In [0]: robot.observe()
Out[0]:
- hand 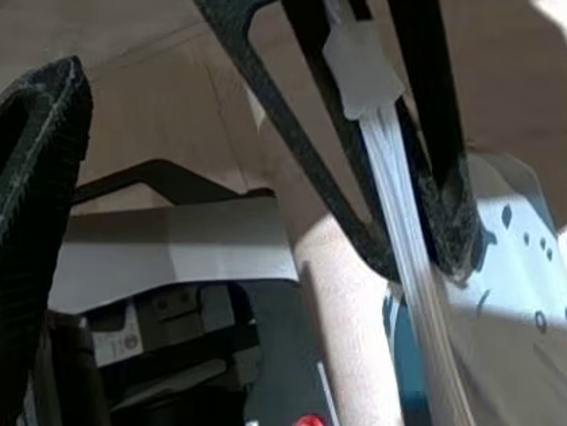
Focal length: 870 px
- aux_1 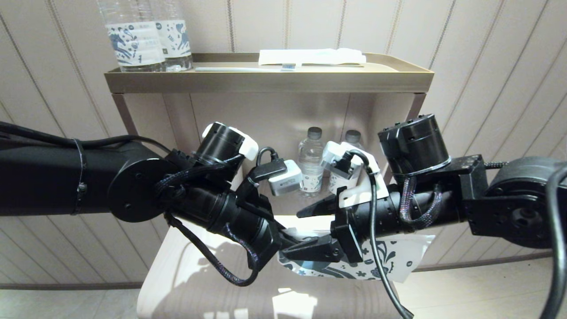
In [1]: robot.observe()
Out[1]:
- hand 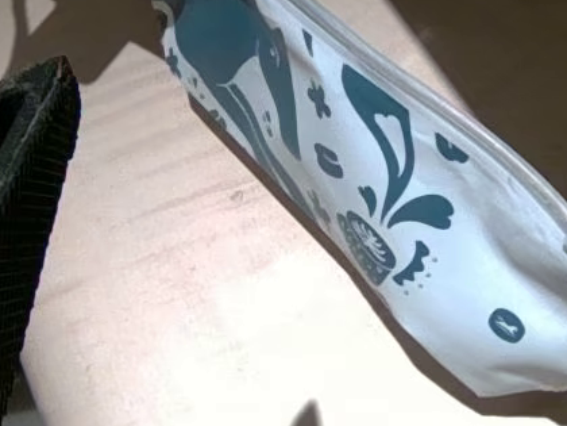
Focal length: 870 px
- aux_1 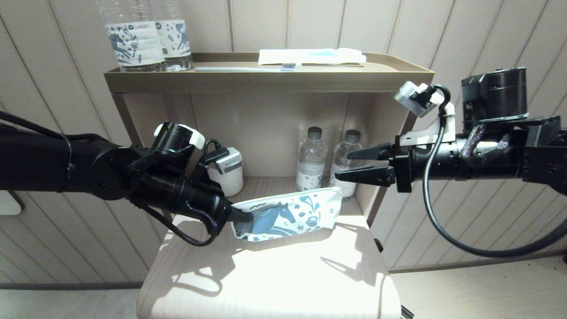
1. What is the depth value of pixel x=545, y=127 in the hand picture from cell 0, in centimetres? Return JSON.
{"value_cm": 25.6}
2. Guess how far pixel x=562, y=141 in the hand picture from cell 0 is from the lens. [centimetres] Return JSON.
{"value_cm": 25.3}
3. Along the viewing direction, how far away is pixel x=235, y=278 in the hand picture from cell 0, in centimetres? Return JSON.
{"value_cm": 86.5}
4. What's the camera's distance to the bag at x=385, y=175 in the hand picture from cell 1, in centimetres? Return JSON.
{"value_cm": 23.6}
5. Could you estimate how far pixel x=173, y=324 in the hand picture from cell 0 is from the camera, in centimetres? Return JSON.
{"value_cm": 90.0}
